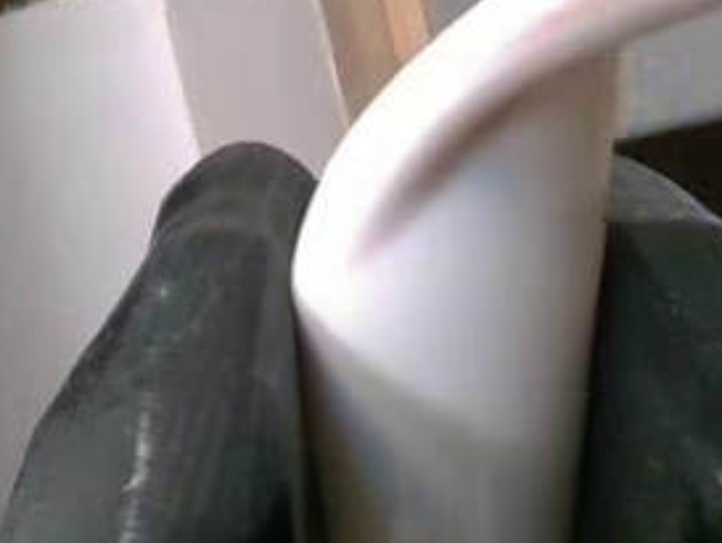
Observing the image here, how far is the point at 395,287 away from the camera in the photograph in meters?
0.066

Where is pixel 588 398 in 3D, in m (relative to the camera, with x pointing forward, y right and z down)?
(0.072, 0.015, 0.008)

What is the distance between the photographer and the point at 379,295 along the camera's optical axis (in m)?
0.066

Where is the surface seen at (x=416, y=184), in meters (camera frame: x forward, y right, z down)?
(0.062, 0.003, -0.005)

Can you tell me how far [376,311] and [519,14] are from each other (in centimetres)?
2.0

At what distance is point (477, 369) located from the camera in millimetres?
69

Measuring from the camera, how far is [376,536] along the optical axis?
0.248 feet

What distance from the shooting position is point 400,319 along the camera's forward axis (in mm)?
67

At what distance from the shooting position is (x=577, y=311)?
68mm

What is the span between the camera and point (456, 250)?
0.212ft

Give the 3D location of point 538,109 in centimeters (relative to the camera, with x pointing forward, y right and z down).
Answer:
(6.0, 1.0, -0.9)

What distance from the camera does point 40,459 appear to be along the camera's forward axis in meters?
0.061

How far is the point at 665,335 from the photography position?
6.4 centimetres
